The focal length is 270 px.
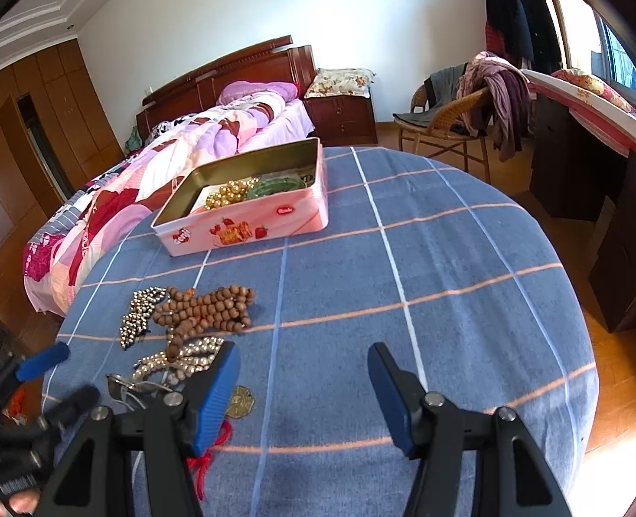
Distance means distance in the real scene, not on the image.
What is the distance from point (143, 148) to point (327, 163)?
2926mm

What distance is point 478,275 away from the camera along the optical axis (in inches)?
6.84

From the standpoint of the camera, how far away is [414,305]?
172 millimetres

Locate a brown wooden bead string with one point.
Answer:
(204, 309)

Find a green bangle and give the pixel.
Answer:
(280, 186)

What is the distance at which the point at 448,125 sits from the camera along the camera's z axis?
2.960 feet

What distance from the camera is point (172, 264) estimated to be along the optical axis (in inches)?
10.99

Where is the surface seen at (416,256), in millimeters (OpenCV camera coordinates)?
(80, -3, 206)

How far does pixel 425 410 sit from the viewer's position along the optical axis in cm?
6.7

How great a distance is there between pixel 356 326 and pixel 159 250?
0.914 ft

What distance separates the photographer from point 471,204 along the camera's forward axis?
0.231 meters

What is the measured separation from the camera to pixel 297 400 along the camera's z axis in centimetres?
14.0

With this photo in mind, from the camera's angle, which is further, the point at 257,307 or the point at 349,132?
the point at 349,132

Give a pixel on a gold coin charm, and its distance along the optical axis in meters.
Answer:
(241,403), 0.144 meters

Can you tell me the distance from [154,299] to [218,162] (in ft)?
0.736

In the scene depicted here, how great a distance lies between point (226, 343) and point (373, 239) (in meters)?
0.163

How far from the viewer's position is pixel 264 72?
184.8 cm

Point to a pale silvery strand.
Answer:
(187, 357)

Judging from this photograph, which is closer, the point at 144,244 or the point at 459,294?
the point at 459,294

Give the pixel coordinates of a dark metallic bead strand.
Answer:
(139, 314)

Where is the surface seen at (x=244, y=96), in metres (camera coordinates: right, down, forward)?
(-0.539, -1.265, 1.723)

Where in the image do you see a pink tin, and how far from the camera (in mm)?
(247, 229), 262 mm

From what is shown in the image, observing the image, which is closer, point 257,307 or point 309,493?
point 309,493
